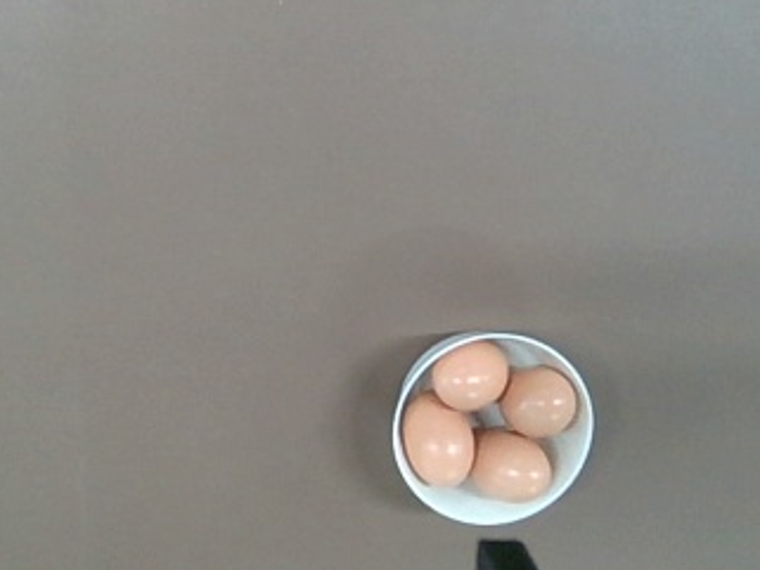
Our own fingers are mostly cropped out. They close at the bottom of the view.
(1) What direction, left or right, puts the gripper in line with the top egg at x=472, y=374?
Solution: right
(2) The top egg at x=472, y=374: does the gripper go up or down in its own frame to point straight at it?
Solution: down
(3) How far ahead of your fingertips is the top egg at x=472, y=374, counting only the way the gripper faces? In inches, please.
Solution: 13.9 in
